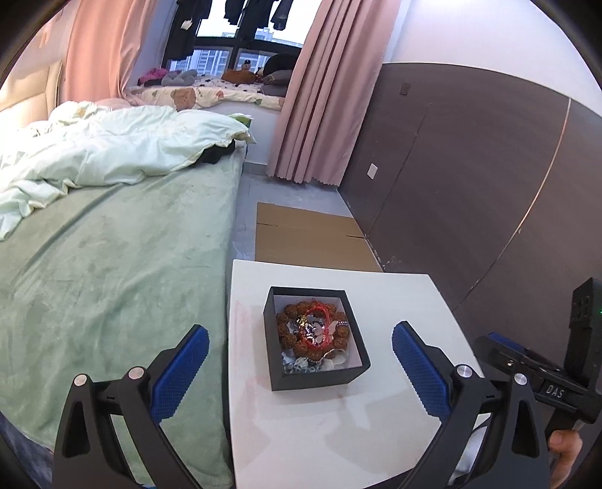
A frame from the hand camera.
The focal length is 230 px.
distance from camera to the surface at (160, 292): 291 millimetres.
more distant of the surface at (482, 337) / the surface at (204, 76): The surface at (204, 76).
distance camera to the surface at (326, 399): 245 millimetres.
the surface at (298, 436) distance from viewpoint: 201 millimetres.
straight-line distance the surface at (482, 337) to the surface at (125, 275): 444 millimetres.
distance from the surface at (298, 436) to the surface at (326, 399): 61 millimetres.
